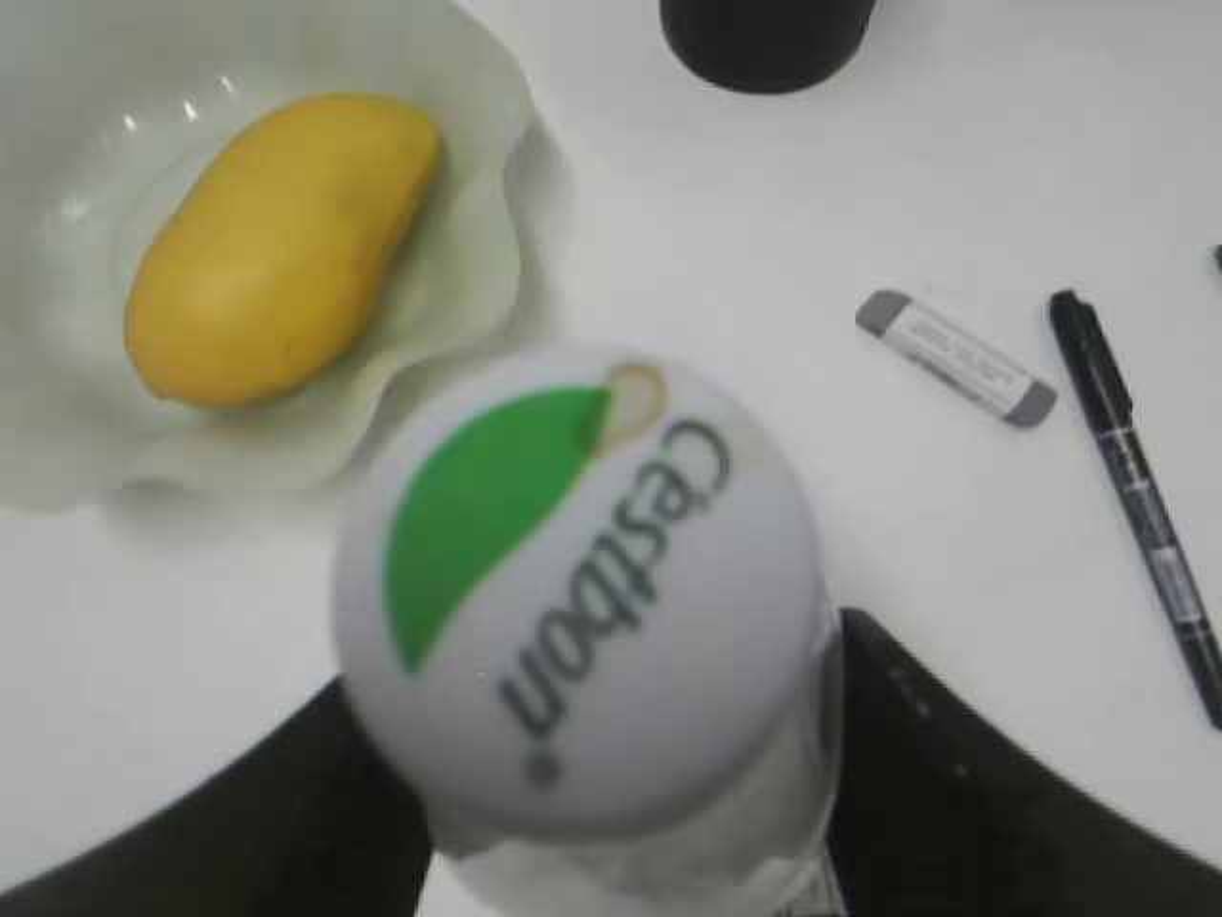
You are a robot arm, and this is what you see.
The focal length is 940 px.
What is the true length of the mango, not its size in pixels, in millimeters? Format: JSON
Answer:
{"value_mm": 104}
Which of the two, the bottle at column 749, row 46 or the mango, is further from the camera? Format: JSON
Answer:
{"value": "bottle"}
